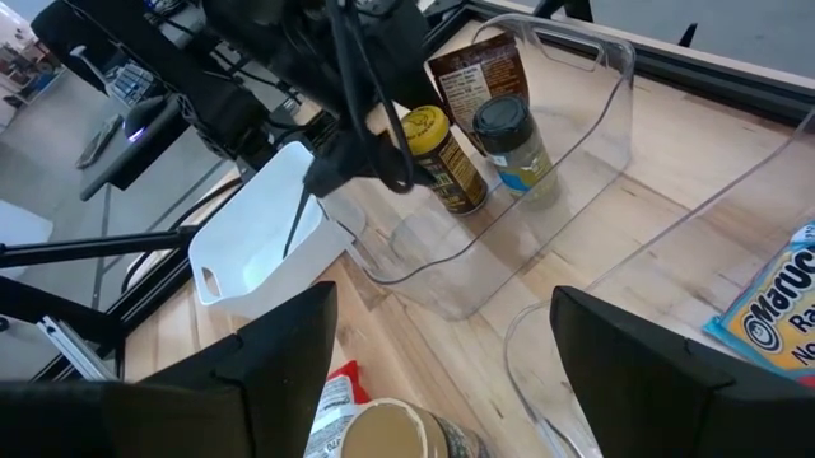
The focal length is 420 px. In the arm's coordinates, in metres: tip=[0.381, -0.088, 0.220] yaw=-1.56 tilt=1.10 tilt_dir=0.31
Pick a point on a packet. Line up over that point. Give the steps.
Packet: pixel (765, 326)
Where the gripper would land: (601, 449)
Offset right in the image ≈ 0.104 m
Offset up in the image ≈ 0.043 m
Image right, in the arm's axes = (cos(yaw), sin(yaw)) = (cos(-1.56), sin(-1.56)) = (0.011, -1.000)
Image up, in the arm's axes = (-sin(yaw), cos(yaw)) = (1.000, 0.011)
Move = offset right · image right + offset up · image up = 0.104 · (0.011, -1.000) + 0.043 · (1.000, 0.011) = (0.044, -0.104) m
New position = tip + move = (0.381, -0.088) + (0.044, -0.104) = (0.425, -0.192) m
Length of the move = √(0.044² + (-0.104)²) = 0.113 m
Lined up before moving (within 0.02 m)? 0.113 ≥ 0.02, so no
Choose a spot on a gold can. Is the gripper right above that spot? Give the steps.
Gold can: pixel (460, 188)
Where the gripper would land: (601, 449)
Offset right in the image ≈ -0.060 m
Offset up in the image ≈ 0.220 m
Image right, in the arm's axes = (cos(yaw), sin(yaw)) = (cos(-1.56), sin(-1.56)) = (0.011, -1.000)
Image up, in the arm's axes = (-sin(yaw), cos(yaw)) = (1.000, 0.011)
Move = offset right · image right + offset up · image up = -0.060 · (0.011, -1.000) + 0.220 · (1.000, 0.011) = (0.219, 0.062) m
New position = tip + move = (0.381, -0.088) + (0.219, 0.062) = (0.600, -0.026) m
Length of the move = √(0.219² + 0.062²) = 0.228 m
Lined up (within 0.02 m)? 0.228 ≥ 0.02, so no
